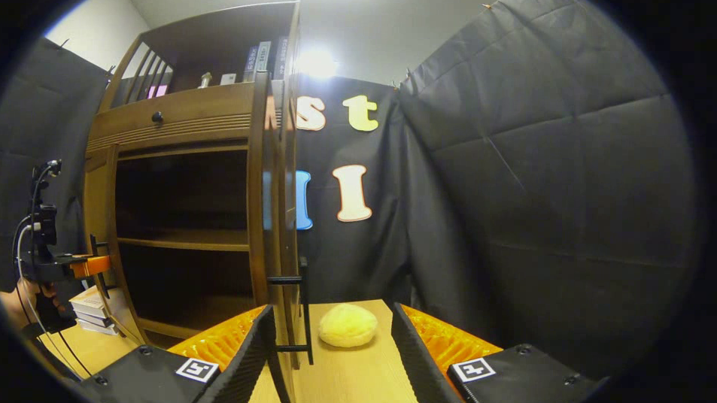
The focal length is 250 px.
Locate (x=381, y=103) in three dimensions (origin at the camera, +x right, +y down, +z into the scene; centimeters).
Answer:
(15.2, -69.2, 139.7)

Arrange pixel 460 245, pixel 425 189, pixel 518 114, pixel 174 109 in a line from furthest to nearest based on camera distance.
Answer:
pixel 425 189 → pixel 460 245 → pixel 518 114 → pixel 174 109

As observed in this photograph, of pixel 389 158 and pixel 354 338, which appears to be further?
pixel 389 158

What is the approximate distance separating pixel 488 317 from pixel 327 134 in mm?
1224

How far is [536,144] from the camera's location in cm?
50.0

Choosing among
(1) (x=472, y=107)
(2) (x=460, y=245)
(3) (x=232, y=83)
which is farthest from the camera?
(2) (x=460, y=245)

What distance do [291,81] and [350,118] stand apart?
0.866m

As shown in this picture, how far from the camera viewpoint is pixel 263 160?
0.558ft

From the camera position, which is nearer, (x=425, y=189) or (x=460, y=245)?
(x=460, y=245)

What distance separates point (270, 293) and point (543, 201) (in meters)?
0.638

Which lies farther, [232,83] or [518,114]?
[232,83]

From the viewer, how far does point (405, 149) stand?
128.7 cm

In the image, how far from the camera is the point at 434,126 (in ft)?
3.285

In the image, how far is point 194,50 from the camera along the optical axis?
1.948ft

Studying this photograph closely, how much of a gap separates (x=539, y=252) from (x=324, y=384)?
2.141 feet

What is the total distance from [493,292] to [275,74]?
1011mm

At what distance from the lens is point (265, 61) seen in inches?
21.80

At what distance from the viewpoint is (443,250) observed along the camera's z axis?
3.119ft

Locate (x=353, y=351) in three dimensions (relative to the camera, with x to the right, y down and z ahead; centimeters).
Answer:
(-0.1, 48.1, 56.6)

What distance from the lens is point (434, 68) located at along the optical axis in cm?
96.2

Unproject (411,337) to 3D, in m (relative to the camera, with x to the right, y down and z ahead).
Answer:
(0.028, 0.075, 0.099)

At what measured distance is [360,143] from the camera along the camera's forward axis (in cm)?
130.7

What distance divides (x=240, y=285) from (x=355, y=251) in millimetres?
636
